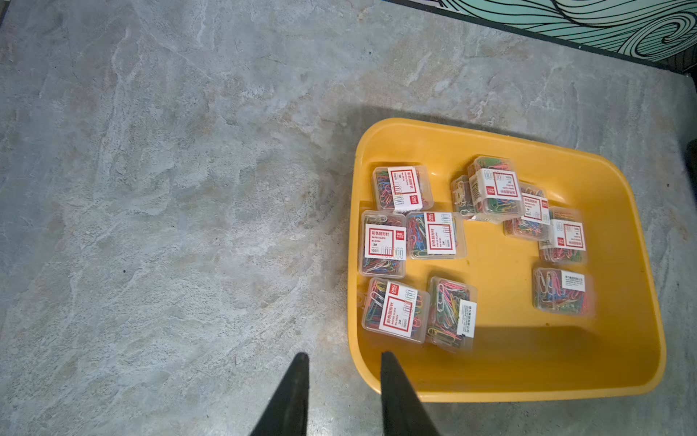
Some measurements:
Question: Could you work out how far sideways the hand has to go to line up with the yellow tray at (538, 356) in cm? Leave out the unit. Count right as positive.
Answer: 24.6

Question: How far ahead of the fingertips is the yellow tray at (538, 356), measured along the gripper's pointing direction in cm? Leave out the unit.
Answer: 14.1

